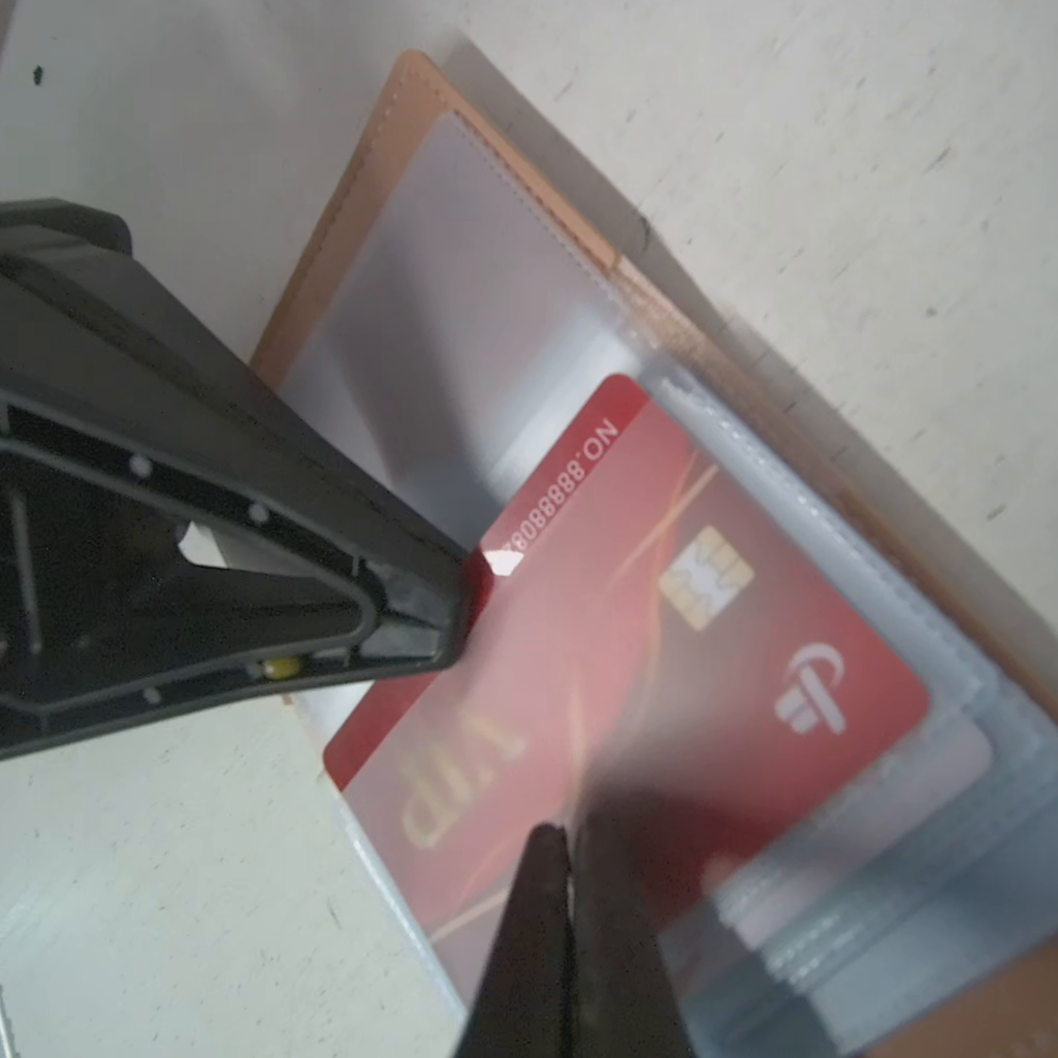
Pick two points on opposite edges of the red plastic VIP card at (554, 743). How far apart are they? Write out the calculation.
Actual span ≈ 8.1 cm
Edge pixels: (398, 889), (783, 532)
Span in the image = √((783 - 398)² + (889 - 532)²) = 525 px
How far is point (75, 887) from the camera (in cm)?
18.5
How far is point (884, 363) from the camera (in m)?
0.09
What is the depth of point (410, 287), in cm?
12.9
